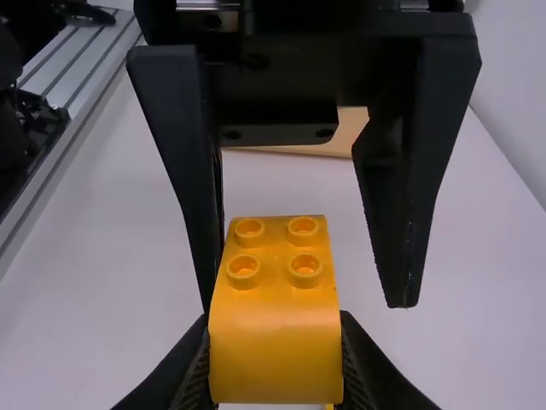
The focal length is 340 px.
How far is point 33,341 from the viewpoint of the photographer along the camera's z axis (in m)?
0.29

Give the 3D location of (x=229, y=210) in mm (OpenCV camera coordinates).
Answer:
(-54, 2, 411)

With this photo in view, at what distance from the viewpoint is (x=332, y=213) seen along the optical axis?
1.398 feet

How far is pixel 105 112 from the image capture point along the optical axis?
516mm

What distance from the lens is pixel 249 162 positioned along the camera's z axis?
0.47 meters

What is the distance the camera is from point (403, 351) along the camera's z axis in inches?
12.51

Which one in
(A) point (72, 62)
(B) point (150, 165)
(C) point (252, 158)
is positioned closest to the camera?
(B) point (150, 165)

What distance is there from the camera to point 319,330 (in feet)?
0.25

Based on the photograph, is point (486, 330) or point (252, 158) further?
point (252, 158)

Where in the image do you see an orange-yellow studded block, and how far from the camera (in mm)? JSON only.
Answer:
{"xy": [275, 350], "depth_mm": 76}

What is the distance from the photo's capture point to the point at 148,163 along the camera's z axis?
451 millimetres

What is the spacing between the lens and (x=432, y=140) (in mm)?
95

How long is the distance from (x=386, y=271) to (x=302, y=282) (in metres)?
0.04

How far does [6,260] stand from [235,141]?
0.32 meters

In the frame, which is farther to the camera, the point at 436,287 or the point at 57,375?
the point at 436,287

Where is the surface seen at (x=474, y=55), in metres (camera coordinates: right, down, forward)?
(0.055, -0.042, 0.092)

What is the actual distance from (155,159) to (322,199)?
234 millimetres

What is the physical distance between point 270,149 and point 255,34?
0.40 metres
